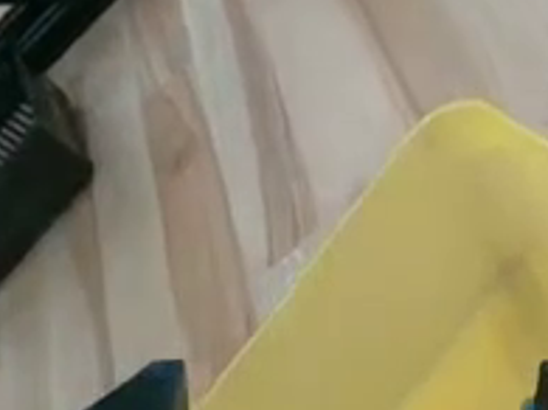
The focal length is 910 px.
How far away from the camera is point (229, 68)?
0.477m

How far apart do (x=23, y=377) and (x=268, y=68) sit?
20.6 cm

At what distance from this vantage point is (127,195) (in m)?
0.490

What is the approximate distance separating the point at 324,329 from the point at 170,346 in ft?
0.479

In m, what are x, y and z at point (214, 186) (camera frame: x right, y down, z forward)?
(-0.028, -0.008, 0.440)

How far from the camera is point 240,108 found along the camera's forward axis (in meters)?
0.456

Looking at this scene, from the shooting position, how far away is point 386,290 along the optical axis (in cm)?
28.4

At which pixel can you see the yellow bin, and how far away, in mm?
(493,386), 288 mm

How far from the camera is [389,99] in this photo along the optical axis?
15.07 inches

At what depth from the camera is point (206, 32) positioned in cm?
50.8

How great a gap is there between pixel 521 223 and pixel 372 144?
96mm

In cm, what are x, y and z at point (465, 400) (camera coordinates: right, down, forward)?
(6.2, 6.3, 29.3)

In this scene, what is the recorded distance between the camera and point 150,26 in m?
0.555

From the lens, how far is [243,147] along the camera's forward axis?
1.442 ft

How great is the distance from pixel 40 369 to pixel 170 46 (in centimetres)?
19.4
